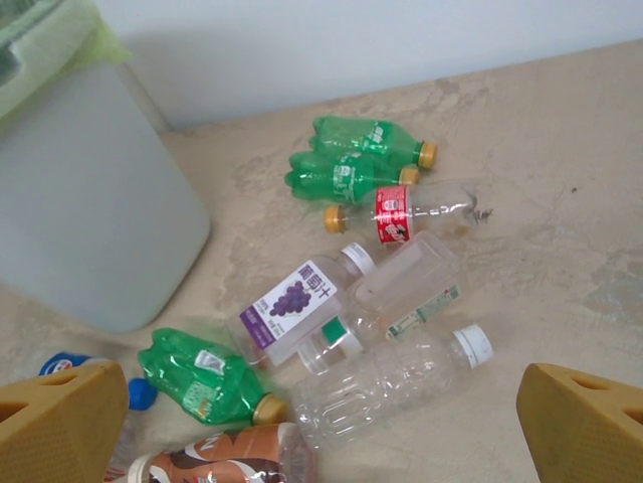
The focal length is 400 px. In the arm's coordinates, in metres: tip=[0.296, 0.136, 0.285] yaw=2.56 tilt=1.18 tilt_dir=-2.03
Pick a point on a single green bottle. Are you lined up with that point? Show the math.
Single green bottle: at (201, 374)
Going straight down, the gripper lands: below the image
Offset right in the image ≈ -0.190 m
Offset up in the image ≈ 0.104 m
Image right, in the arm's axes = (cos(yaw), sin(yaw)) = (cos(2.56), sin(2.56)) = (-0.836, 0.549)
Image up, in the arm's axes = (-sin(yaw), cos(yaw)) = (-0.549, -0.836)
Move = offset right × image right + offset up × image up = -0.190 × (-0.836, 0.549) + 0.104 × (-0.549, -0.836) = (0.102, -0.191) m
Target = tip + move = (0.296, 0.136) + (0.102, -0.191) = (0.398, -0.055) m
Distance to move = √(0.102² + (-0.191)²) = 0.217 m
Lined up (within 0.02 m)? 0.217 ≥ 0.02, so no
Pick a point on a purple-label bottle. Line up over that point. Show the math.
Purple-label bottle: at (299, 299)
Going straight down, the gripper lands: below the image
Offset right in the image ≈ -0.094 m
Offset up in the image ≈ 0.168 m
Image right, in the arm's axes = (cos(yaw), sin(yaw)) = (cos(2.56), sin(2.56)) = (-0.836, 0.549)
Image up, in the arm's axes = (-sin(yaw), cos(yaw)) = (-0.549, -0.836)
Move = offset right × image right + offset up × image up = -0.094 × (-0.836, 0.549) + 0.168 × (-0.549, -0.836) = (-0.014, -0.192) m
Target = tip + move = (0.296, 0.136) + (-0.014, -0.192) = (0.282, -0.056) m
Distance to move = √((-0.014)² + (-0.192)²) = 0.193 m
Lined up before the move (within 0.02 m)? 0.193 ≥ 0.02, so no
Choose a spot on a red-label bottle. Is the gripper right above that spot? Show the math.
Red-label bottle: at (412, 208)
Going straight down, the gripper lands: below the image
Offset right in the image ≈ 0.028 m
Offset up in the image ≈ 0.243 m
Image right, in the arm's axes = (cos(yaw), sin(yaw)) = (cos(2.56), sin(2.56)) = (-0.836, 0.549)
Image up, in the arm's axes = (-sin(yaw), cos(yaw)) = (-0.549, -0.836)
Move = offset right × image right + offset up × image up = 0.028 × (-0.836, 0.549) + 0.243 × (-0.549, -0.836) = (-0.157, -0.188) m
Target = tip + move = (0.296, 0.136) + (-0.157, -0.188) = (0.139, -0.052) m
Distance to move = √((-0.157)² + (-0.188)²) = 0.245 m
Lined up (within 0.02 m)? 0.245 ≥ 0.02, so no
